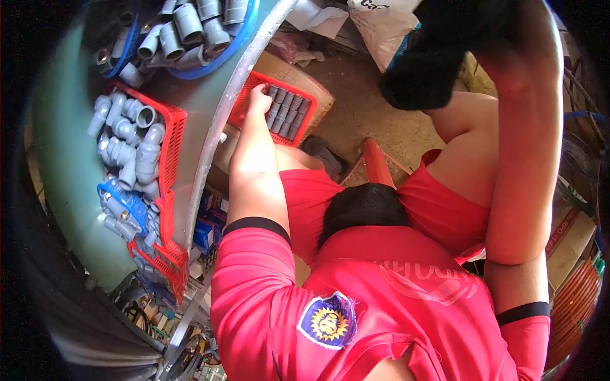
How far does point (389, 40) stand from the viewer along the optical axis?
26.30 inches

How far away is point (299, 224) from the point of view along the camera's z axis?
0.43 meters

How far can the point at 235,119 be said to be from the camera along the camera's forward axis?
622mm

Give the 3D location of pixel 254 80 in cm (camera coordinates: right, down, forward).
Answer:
(-21.1, -39.7, 56.7)

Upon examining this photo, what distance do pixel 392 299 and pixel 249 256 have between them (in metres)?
0.16

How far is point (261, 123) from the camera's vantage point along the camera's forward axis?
0.45 m

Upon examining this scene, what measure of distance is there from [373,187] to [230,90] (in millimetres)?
312

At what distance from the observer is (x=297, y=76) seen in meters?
0.57

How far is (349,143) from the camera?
0.85 meters

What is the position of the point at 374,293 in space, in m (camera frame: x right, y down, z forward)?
(0.063, 0.105, 0.184)

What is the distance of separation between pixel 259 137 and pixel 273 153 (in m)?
0.05

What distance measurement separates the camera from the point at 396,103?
2.593ft

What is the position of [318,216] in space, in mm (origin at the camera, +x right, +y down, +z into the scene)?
(6, 46, 437)

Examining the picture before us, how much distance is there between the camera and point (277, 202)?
0.31 metres

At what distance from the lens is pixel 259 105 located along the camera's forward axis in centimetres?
48.0

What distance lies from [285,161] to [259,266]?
1.111 ft
